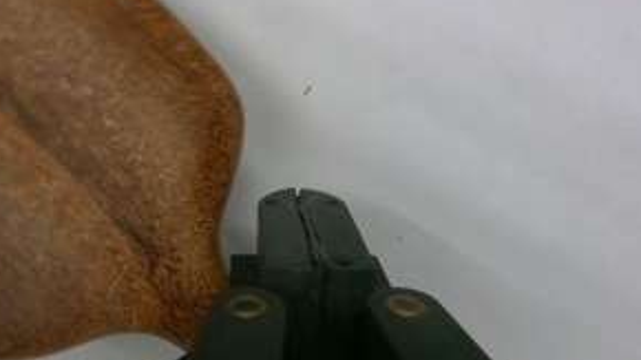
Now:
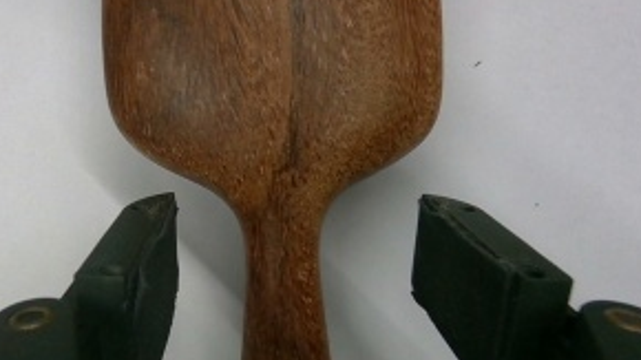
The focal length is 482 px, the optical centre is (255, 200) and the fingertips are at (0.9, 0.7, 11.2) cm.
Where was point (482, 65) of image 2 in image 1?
[313, 89]
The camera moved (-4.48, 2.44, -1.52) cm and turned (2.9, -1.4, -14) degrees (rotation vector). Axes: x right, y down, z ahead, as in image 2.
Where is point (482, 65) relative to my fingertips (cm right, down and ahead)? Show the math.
In image 1: (313, 89)
Lens distortion: small
Corrected for the turn = (313, 89) rotated by (-2.9, 1.4, 14) degrees = (346, 132)
Parallax in x = 346 - 482 = -136 px
Pixels from centre = 346 - 255 = 91 px
Depth = (focal length · move right - pixels from centre · move ahead) / parallax = (482 · (-4.48) - 91 · (-1.52)) / (-136) = (-2159.36 - (-138.32)) / (-136) = -2021.04 / (-136) = 14.9 cm
Right of the camera = (x - centre x) · depth / focal length = (482 - 255) · 14.9 / 482 = 7.0 cm
Down from the camera = (y - centre y) · depth / focal length = (65 - 200) · 14.9 / 482 = -4.2 cm
Offset = (right, down, depth) - fingertips = (7.0, -4.2, 14.9) - (0.9, 0.7, 11.2) = (6.1, -4.9, 3.7) cm
Between the fingers? no
